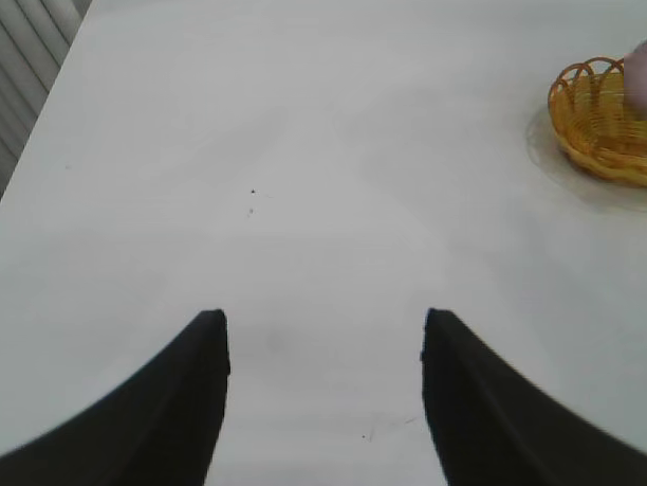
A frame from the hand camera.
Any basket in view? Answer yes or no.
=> Yes
